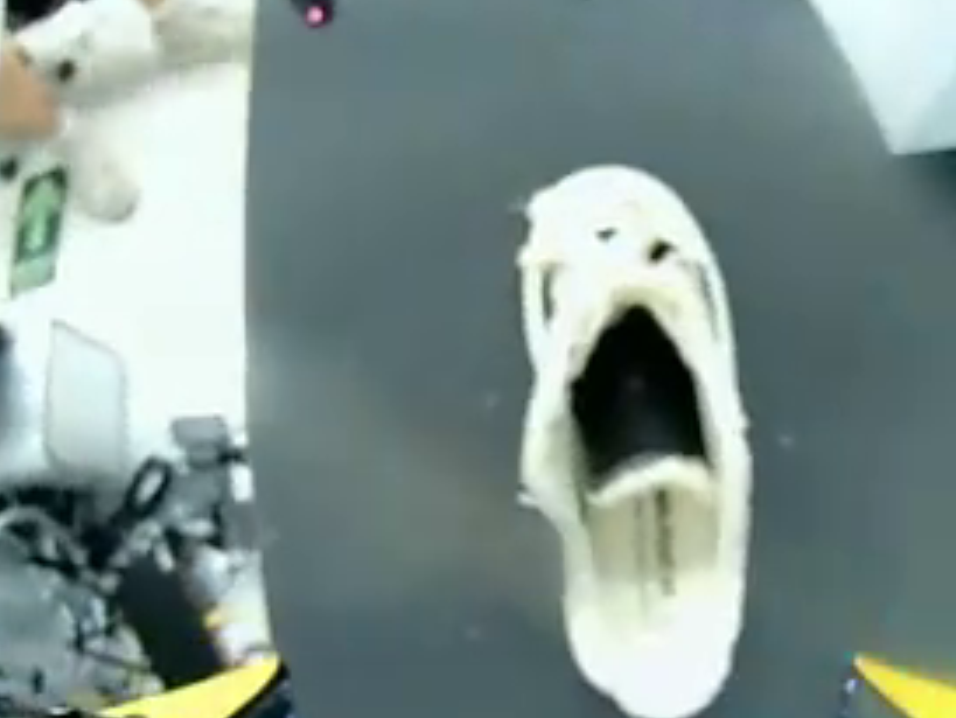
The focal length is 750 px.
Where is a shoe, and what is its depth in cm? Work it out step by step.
Location: (635, 443)
Endpoints: (522, 448), (746, 444)
Apparent size = √((746 - 522)² + (448 - 444)²) = 224 px
Actual size ≈ 8.9 cm
Distance = focal length × actual size / apparent size = 750 × 8.9 / 224 = 29.8 cm
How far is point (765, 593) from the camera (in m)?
0.358
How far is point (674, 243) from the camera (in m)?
0.332
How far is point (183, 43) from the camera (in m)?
1.323
